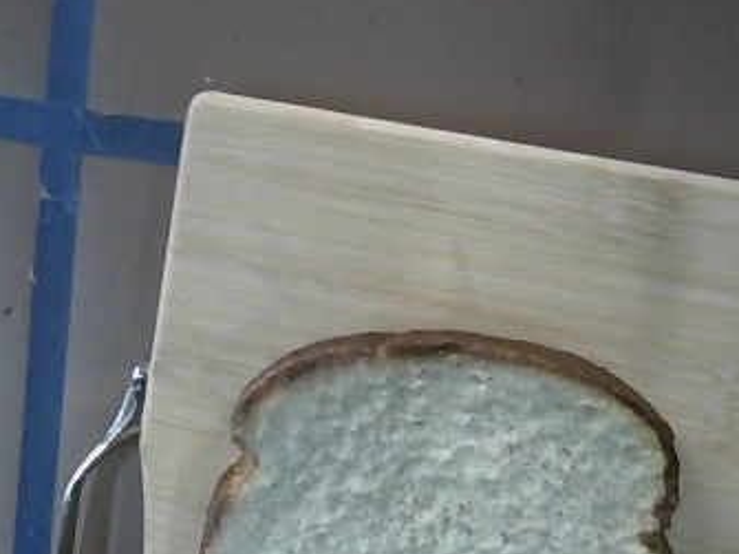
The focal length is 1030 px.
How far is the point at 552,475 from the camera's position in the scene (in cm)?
20.5

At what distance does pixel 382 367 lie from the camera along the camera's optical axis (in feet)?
0.680

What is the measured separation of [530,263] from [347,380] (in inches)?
1.77

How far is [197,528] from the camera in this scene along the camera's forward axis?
233 mm

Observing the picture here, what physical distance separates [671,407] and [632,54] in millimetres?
73

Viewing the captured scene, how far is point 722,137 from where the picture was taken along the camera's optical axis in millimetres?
220

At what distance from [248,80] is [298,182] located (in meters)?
0.029

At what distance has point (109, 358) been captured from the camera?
24.5 centimetres

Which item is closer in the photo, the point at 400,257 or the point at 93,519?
the point at 400,257

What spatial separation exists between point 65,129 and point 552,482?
0.136 m

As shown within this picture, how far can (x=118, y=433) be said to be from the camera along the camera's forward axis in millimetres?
241

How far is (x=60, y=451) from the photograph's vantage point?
249mm

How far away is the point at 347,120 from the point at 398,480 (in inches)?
2.99

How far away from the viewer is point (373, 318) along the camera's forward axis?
8.70 inches

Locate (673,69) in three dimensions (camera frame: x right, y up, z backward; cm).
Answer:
(6.2, 4.2, -21.9)

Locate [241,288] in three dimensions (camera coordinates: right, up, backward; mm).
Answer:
(-28, -2, -225)

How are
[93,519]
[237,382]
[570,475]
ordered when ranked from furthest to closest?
[93,519]
[237,382]
[570,475]

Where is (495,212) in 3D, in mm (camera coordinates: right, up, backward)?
(26, 13, -215)

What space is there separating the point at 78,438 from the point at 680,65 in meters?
0.161

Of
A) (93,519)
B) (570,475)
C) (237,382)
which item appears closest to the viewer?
(570,475)

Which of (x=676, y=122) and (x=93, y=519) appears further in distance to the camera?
(x=93, y=519)

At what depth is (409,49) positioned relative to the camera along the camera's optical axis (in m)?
0.227
